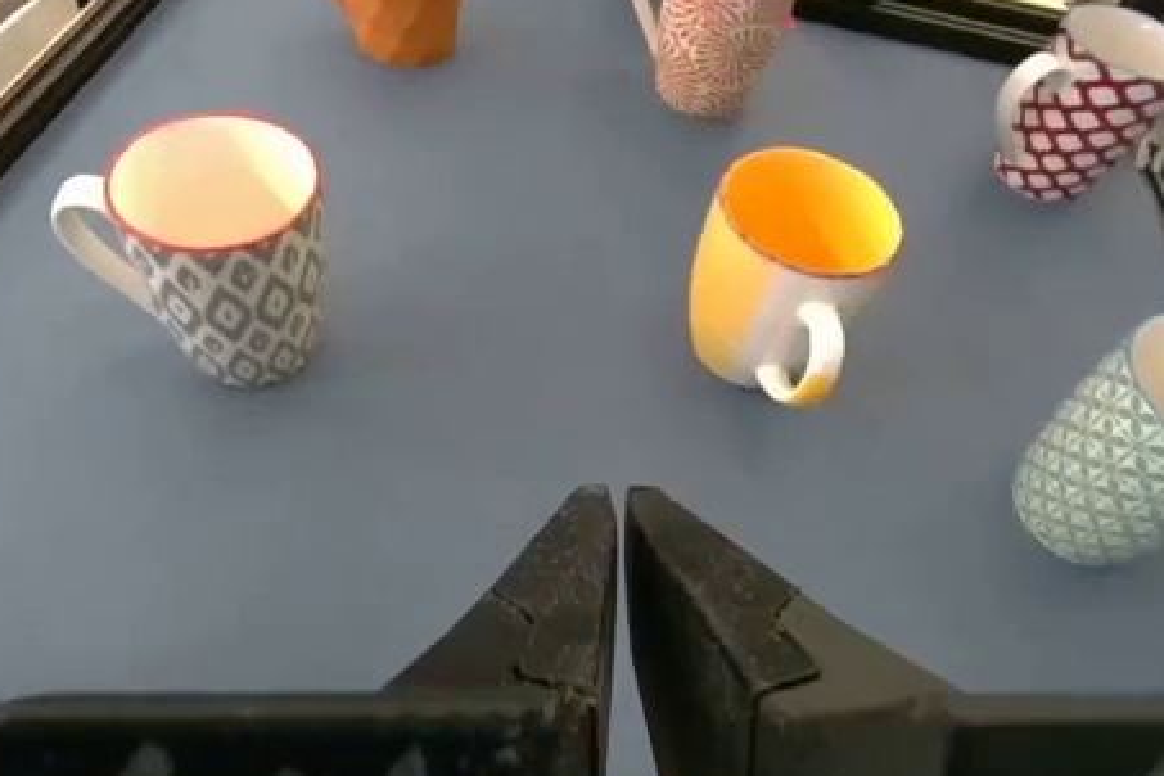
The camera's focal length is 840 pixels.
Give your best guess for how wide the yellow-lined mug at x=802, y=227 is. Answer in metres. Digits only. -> 0.076
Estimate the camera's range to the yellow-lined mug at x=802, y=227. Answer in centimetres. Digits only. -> 42.1
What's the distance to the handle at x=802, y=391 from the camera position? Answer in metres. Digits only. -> 0.371
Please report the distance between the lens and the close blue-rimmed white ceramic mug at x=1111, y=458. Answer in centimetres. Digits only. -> 35.4
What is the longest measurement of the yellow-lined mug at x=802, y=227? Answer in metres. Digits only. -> 0.121
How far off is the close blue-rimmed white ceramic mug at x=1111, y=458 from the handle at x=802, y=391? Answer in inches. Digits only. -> 5.2
